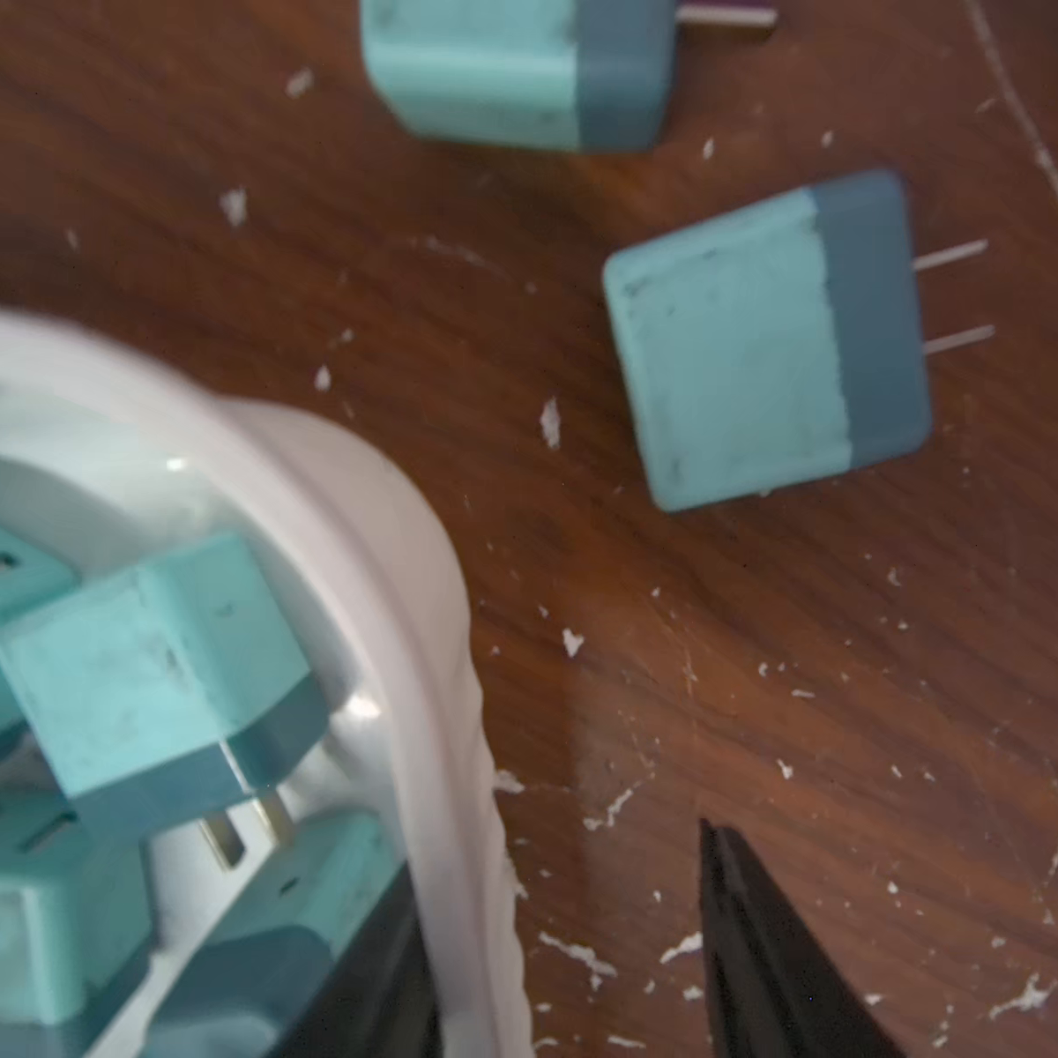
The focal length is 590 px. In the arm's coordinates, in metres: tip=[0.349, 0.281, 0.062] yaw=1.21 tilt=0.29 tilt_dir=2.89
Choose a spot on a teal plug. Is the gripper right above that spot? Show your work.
Teal plug: pixel (7, 909)
Where the gripper would land: (553, 738)
Error right in the image: about -0.104 m
Error up in the image: about -0.020 m
Image right, in the arm's axes = (cos(yaw), sin(yaw)) = (cos(1.21), sin(1.21)) = (0.353, 0.936)
Image up, in the arm's axes = (-sin(yaw), cos(yaw)) = (-0.936, 0.353)
Move = error right * image right + error up * image up = -0.104 * (0.353, 0.936) + (-0.020) * (-0.936, 0.353) = (-0.018, -0.104) m
Target = tip + move = (0.349, 0.281) + (-0.018, -0.104) = (0.331, 0.177) m
Distance to move = sqrt((-0.018)^2 + (-0.104)^2) = 0.106 m
Lined up (within 0.02 m)? 0.106 >= 0.02, so no
